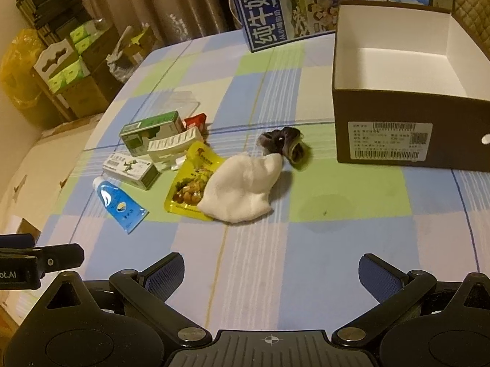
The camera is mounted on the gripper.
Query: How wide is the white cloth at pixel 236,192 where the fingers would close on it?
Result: It's about 7.2 centimeters across.
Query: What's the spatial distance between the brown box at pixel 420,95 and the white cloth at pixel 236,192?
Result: Around 23.4 centimeters, point to point.
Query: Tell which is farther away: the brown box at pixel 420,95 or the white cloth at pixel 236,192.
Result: The white cloth, by depth.
